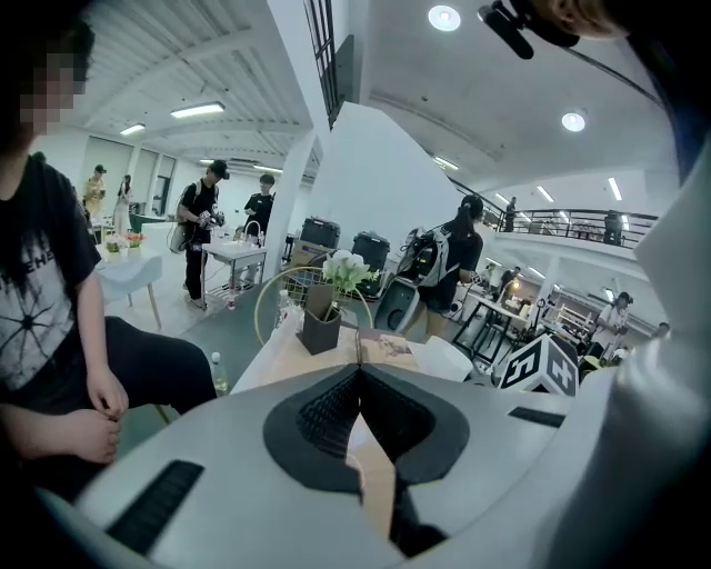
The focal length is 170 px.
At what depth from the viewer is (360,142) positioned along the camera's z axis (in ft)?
8.405

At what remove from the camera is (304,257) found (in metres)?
2.226

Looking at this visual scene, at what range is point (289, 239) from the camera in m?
2.860

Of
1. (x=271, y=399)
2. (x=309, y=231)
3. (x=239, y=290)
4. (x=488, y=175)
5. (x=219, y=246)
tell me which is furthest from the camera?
(x=488, y=175)

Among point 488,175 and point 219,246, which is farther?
point 488,175

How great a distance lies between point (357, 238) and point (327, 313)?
89.35 inches

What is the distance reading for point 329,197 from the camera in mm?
2769

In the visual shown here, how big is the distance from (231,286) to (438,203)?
3704 millimetres

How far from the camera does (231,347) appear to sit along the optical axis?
108.2 cm

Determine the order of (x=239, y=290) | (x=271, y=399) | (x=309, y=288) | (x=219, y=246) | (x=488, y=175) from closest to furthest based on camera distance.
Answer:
(x=271, y=399) → (x=309, y=288) → (x=219, y=246) → (x=239, y=290) → (x=488, y=175)

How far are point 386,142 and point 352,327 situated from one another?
344.9 centimetres

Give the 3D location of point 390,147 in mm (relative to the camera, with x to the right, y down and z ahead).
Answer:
(641, -2562, 2625)

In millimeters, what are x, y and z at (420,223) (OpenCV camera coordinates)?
(1262, -1162, 3088)

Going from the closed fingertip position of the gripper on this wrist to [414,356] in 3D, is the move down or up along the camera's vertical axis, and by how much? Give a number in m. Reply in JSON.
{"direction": "down", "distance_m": 0.169}

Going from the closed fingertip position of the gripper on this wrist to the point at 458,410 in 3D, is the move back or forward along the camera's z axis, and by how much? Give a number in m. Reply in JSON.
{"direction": "back", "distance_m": 0.059}

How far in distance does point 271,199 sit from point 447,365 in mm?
2670

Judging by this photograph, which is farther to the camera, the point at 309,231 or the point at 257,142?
the point at 257,142

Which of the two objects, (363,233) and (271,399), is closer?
(271,399)

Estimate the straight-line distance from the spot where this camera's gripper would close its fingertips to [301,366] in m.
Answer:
0.301

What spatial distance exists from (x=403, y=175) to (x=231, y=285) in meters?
3.275

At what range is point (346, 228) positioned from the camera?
9.538 ft

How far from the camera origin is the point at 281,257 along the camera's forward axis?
2442 millimetres

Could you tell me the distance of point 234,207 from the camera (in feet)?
13.394

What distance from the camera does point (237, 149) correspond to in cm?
310.5

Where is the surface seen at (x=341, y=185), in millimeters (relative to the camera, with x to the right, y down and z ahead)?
(-266, -1748, 2739)

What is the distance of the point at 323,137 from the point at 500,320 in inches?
165.62

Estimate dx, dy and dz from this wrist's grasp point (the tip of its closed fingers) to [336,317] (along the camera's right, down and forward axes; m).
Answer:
(-0.062, 0.039, 0.328)
